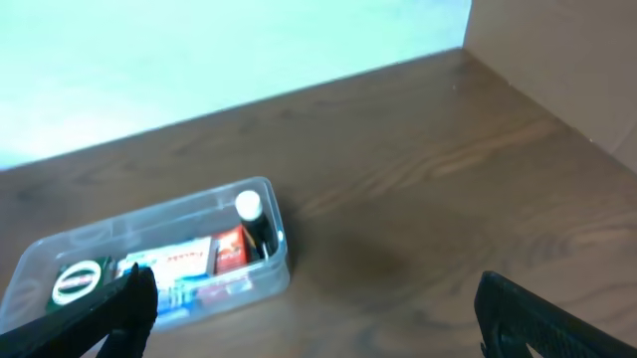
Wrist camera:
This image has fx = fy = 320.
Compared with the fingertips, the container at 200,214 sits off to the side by 15.8 cm to the left.
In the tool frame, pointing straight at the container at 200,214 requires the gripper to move down.
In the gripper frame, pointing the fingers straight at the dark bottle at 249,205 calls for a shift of 7.9 cm to the left and 11.4 cm down.
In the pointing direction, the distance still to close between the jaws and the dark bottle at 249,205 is 25.6 cm.
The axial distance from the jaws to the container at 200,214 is 30.4 cm.
